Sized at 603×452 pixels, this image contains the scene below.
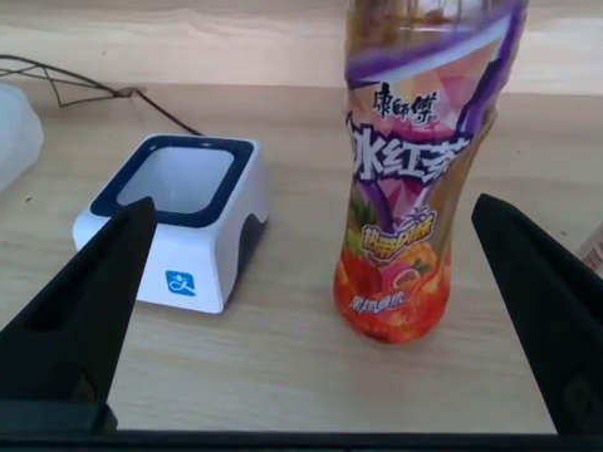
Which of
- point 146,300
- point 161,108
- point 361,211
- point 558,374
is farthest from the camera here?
point 161,108

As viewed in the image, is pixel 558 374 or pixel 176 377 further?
pixel 176 377

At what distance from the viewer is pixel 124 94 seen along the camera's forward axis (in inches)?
22.40

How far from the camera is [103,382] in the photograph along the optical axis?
0.084 metres

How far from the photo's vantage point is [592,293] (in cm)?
8.4

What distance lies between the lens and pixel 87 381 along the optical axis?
7.7cm

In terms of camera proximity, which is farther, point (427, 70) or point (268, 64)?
point (268, 64)

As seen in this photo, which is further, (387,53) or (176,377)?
(176,377)

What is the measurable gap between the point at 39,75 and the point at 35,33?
0.196 feet

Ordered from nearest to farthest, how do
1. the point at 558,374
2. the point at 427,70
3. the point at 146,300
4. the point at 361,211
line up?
the point at 558,374 → the point at 427,70 → the point at 361,211 → the point at 146,300

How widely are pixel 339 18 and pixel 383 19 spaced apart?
411mm

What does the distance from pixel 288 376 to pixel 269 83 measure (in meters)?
0.453

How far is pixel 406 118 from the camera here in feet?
0.480

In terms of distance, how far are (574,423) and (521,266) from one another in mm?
33

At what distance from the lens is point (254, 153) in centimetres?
28.2

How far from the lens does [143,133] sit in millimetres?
466

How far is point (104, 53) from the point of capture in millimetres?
586

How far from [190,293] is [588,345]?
8.07 inches

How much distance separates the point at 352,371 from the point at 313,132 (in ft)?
0.961

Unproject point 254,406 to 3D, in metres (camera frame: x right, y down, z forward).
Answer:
(-0.024, 0.092, 0.206)

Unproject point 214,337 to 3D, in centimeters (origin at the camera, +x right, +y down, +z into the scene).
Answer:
(-5.2, 6.6, 23.9)

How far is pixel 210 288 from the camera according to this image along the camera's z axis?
9.32 inches

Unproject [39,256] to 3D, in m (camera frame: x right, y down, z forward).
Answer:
(-0.198, 0.023, 0.300)
